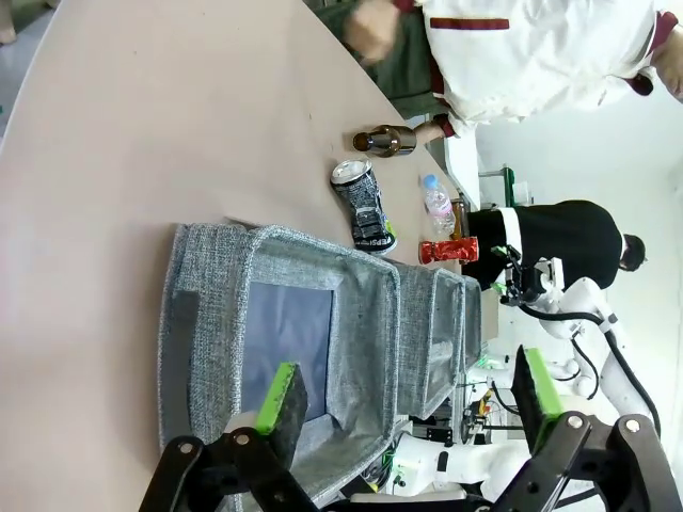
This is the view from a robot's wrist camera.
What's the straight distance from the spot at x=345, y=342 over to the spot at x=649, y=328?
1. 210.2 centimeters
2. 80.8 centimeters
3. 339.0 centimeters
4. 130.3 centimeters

3

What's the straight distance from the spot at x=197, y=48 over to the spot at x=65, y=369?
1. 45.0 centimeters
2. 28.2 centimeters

2

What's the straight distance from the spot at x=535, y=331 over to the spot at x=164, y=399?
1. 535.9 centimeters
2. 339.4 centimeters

2

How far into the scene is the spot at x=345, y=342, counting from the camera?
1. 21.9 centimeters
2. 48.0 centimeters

2

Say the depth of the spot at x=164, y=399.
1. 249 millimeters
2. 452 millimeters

1

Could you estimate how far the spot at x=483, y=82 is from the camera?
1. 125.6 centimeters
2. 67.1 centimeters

2

